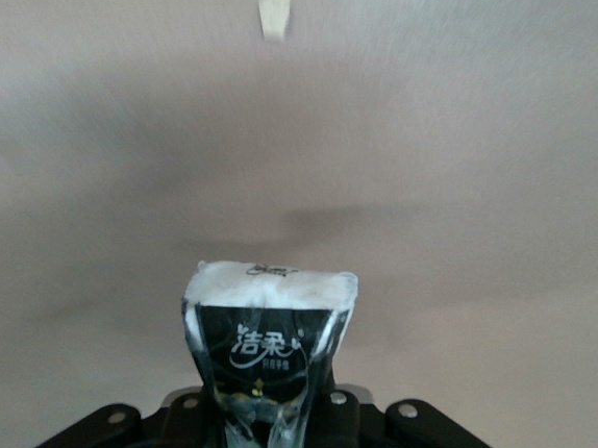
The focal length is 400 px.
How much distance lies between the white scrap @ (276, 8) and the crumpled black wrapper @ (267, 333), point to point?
0.11 metres
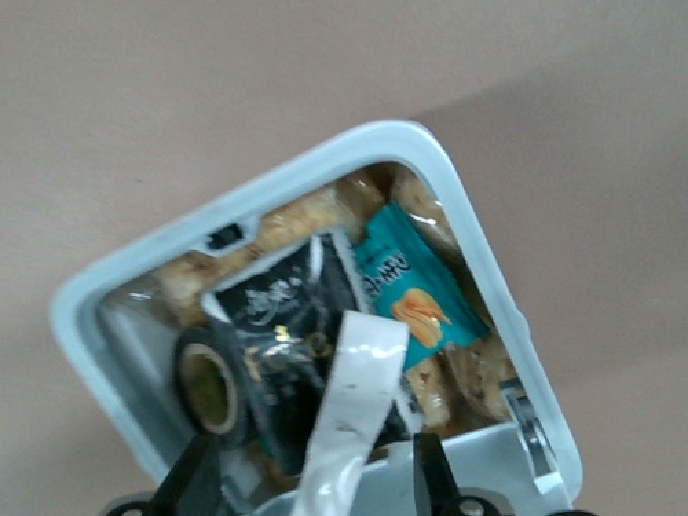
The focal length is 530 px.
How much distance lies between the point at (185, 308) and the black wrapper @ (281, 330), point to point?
0.04 metres
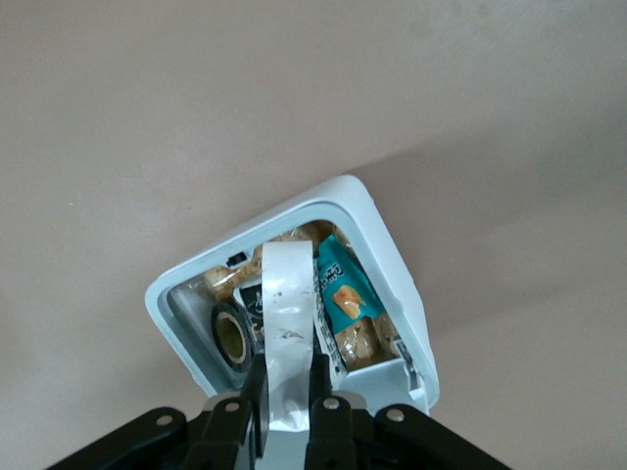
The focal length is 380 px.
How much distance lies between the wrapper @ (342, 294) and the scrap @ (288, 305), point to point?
0.10 metres
